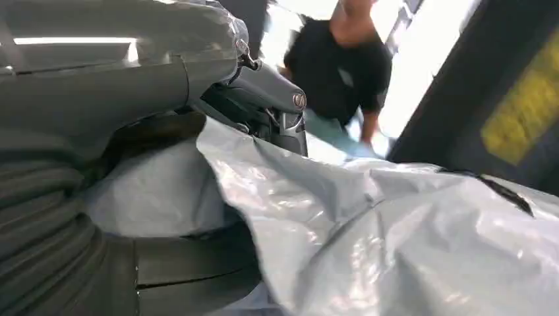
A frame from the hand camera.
Q: what depth is the spot at pixel column 516, row 117 at
A: 0.188 metres
Q: Can you tell me whether the spot at pixel column 438, row 86 or the spot at pixel column 517, row 155 is closer to the camera?
A: the spot at pixel column 517, row 155
Q: So how far away from us is the spot at pixel column 440, row 86 in this picture?
A: 0.217 metres
Q: Need depth of the spot at pixel column 532, row 139 from the camera.
A: 0.183 metres
